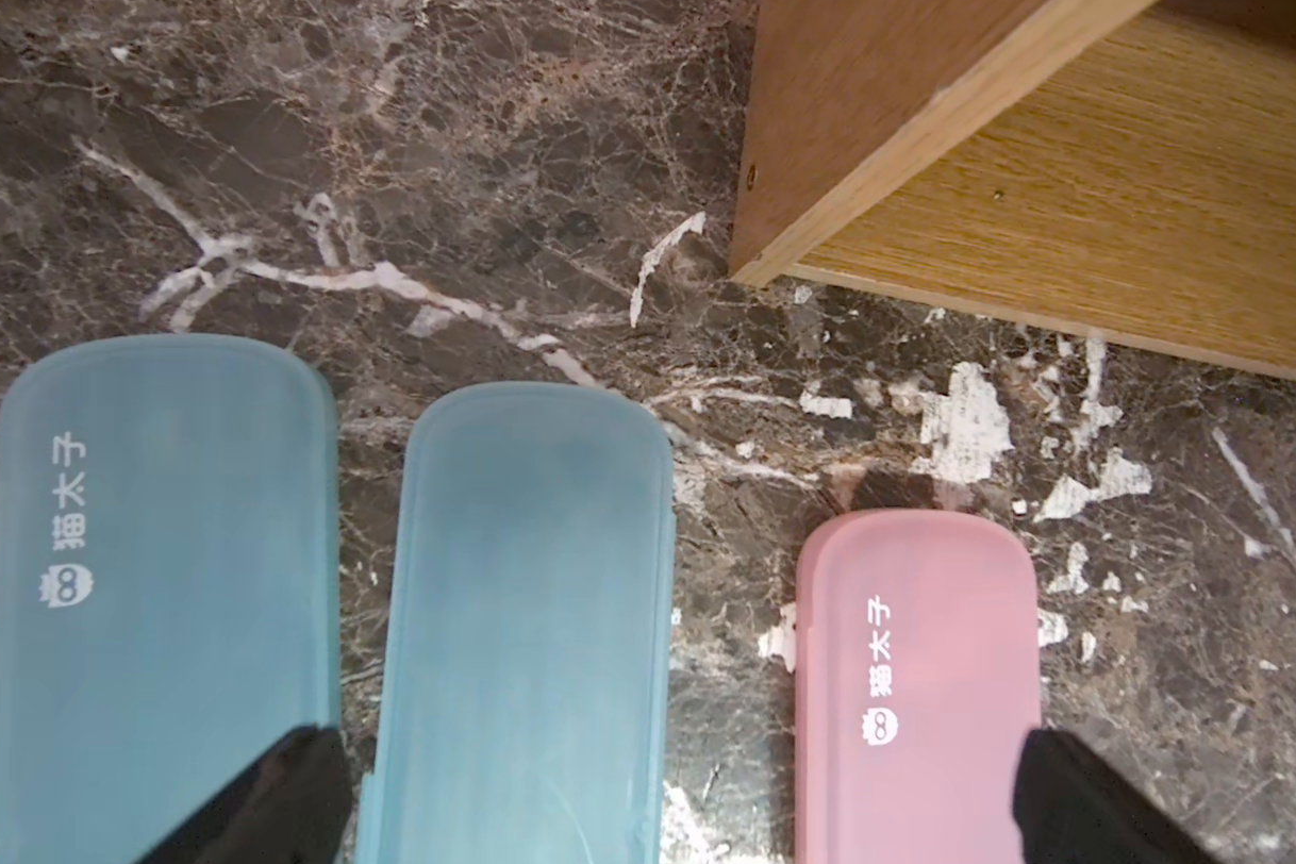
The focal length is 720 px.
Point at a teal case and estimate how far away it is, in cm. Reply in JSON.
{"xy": [505, 858], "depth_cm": 18.5}
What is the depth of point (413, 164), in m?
0.217
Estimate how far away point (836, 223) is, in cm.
17.1
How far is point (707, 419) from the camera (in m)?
0.227
